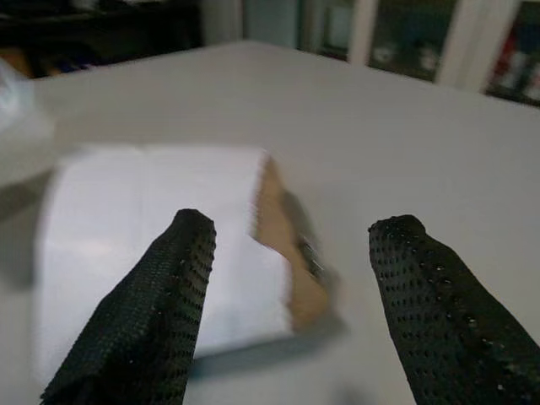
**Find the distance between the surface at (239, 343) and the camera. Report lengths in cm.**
Close to 17.4 centimeters.

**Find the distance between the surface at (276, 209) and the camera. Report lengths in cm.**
Close to 21.9 centimeters.

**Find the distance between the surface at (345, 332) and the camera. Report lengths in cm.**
Close to 18.9 centimeters.

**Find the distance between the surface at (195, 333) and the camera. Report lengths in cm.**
Close to 7.8 centimeters.

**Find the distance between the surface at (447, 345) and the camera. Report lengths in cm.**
Close to 6.2 centimeters.

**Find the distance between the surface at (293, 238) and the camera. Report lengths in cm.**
Close to 20.7 centimeters.

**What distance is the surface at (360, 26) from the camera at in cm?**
101.0 centimeters from the camera.

